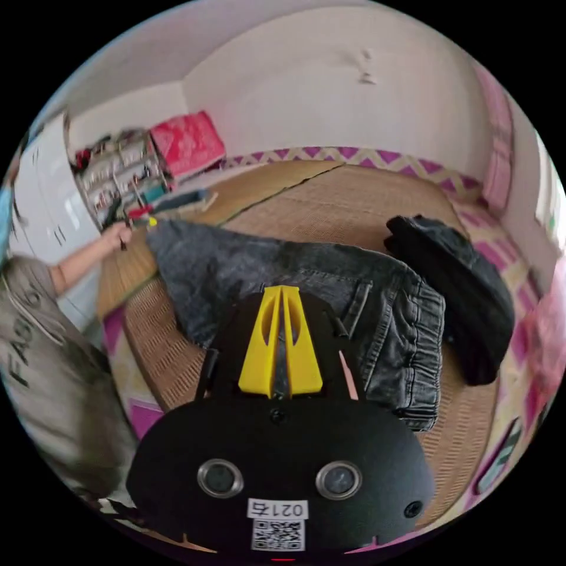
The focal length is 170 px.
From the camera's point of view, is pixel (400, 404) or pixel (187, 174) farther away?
Pixel (187, 174).
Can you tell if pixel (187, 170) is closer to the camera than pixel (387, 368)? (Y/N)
N.
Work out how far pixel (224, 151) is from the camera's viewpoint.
Around 2.50 m.
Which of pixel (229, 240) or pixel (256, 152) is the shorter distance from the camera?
Pixel (229, 240).
